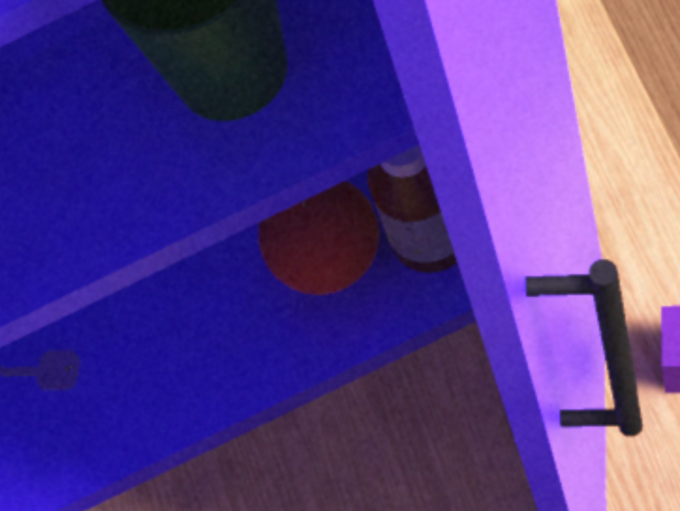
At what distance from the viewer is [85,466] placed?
1125mm

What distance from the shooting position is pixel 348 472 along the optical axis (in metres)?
1.107

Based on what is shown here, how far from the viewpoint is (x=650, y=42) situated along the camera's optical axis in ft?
6.510

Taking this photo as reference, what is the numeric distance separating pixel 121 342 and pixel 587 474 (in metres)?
0.355

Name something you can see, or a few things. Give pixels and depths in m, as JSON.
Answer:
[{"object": "key", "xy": [49, 371], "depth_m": 1.159}]

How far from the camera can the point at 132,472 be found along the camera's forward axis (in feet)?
3.664

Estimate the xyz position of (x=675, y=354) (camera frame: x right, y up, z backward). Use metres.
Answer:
(0.195, -0.057, -1.057)

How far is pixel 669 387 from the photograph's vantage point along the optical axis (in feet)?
3.546

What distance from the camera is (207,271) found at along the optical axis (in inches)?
46.21

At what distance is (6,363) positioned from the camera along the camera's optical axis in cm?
117.2

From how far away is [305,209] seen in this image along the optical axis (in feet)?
3.602

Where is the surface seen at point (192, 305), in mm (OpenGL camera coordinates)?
(-95, -32, -1164)
